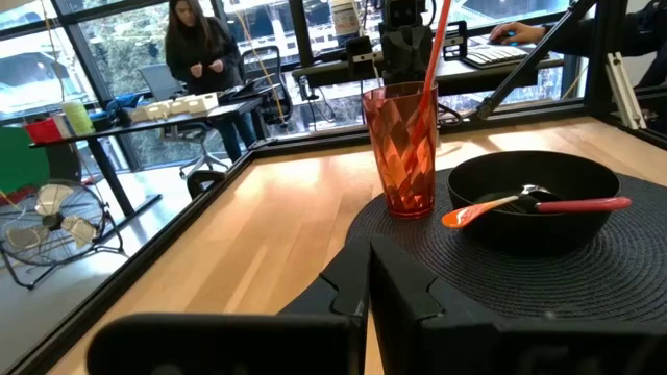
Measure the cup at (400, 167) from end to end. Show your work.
Physical size: about 17.9 cm
Edges: (400, 83), (400, 217)
Apparent size = 217 - 83 = 134 px
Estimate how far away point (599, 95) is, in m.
0.67
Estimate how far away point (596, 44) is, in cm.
64.1
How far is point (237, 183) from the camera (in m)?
0.71
